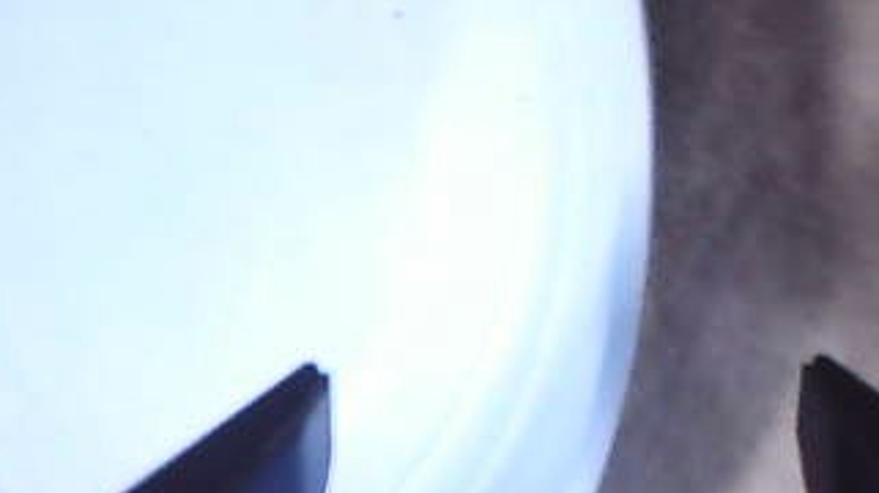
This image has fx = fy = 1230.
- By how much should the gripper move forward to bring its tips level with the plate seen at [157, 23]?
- 7.9cm
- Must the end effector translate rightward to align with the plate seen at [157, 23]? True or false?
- false
